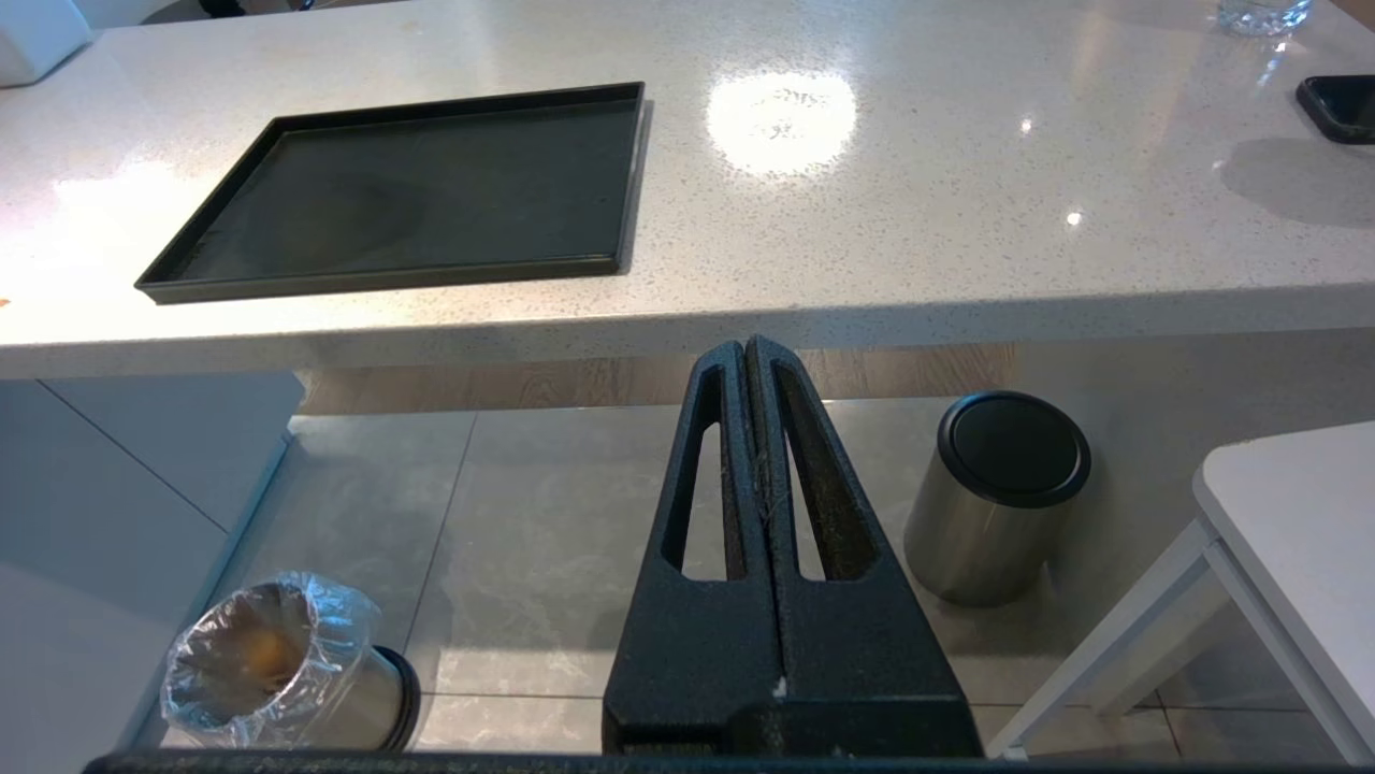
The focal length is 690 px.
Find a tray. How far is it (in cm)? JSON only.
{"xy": [451, 191], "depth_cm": 55.3}
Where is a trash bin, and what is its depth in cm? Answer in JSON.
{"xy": [1004, 479], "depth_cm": 92.8}
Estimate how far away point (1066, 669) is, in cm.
71.0
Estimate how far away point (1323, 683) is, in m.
0.377
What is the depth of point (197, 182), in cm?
61.2
